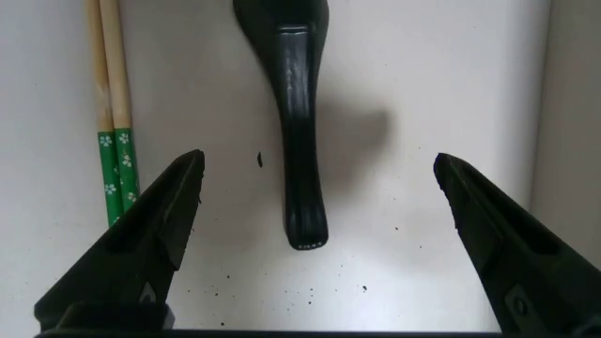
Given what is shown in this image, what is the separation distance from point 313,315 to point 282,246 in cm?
4.5

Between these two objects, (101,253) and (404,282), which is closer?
(101,253)

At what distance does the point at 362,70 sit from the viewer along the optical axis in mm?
165

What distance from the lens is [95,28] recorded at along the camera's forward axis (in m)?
0.14

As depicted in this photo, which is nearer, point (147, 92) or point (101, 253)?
point (101, 253)

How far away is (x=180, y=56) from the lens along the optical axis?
150 millimetres

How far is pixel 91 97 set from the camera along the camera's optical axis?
14.4 centimetres

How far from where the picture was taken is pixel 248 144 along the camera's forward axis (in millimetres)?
159

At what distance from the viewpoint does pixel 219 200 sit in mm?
160

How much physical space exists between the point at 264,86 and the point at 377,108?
0.06 metres

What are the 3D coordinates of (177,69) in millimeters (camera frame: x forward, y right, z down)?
(151, -59, -50)

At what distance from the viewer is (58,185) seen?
0.477 ft

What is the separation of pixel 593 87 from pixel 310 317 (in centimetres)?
18.5

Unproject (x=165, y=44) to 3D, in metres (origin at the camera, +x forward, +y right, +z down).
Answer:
(0.149, -0.065, -0.061)

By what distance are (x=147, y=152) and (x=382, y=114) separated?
0.12 meters

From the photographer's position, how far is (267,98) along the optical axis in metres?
0.16

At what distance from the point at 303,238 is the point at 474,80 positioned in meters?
0.13

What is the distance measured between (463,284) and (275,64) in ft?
0.55

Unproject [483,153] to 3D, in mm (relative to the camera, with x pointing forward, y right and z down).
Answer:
(178, 108, -10)

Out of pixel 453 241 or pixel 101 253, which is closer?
pixel 101 253

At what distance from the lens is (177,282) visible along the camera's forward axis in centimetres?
16.0
